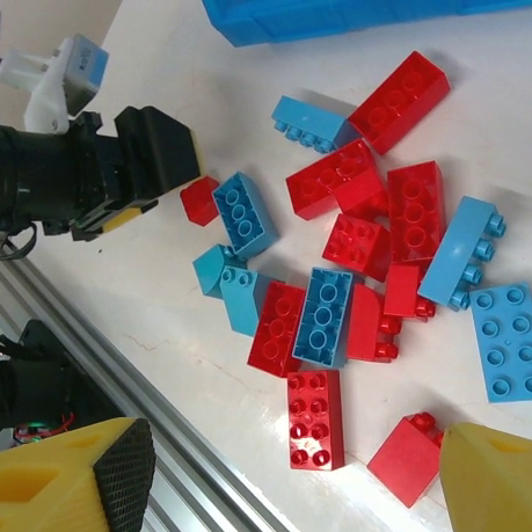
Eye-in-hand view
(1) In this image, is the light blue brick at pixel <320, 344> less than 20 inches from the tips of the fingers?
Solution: Yes
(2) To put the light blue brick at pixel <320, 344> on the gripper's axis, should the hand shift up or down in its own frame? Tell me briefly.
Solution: It's down.
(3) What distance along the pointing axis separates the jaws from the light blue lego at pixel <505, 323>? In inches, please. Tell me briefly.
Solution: The light blue lego at pixel <505, 323> is 5.8 inches ahead.
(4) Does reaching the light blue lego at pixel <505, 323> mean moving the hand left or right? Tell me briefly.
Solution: Right, no doubt.
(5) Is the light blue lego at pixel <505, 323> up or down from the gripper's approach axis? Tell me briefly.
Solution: You'd move down.
